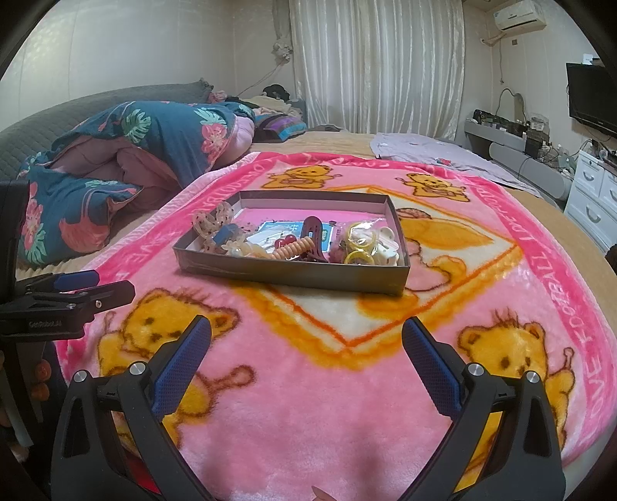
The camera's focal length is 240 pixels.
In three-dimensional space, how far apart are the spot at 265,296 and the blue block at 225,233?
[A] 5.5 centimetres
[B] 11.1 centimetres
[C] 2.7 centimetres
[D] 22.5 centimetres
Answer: B
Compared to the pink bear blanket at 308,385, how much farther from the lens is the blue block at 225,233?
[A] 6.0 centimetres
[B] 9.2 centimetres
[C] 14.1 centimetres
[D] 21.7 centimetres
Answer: C
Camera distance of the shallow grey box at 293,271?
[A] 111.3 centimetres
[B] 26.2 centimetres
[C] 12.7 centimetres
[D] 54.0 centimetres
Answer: B
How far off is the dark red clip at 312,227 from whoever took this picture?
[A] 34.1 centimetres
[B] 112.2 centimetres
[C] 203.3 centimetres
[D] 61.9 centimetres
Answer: A
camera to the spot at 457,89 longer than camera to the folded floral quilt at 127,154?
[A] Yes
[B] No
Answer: A
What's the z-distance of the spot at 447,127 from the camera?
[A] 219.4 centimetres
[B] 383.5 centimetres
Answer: A
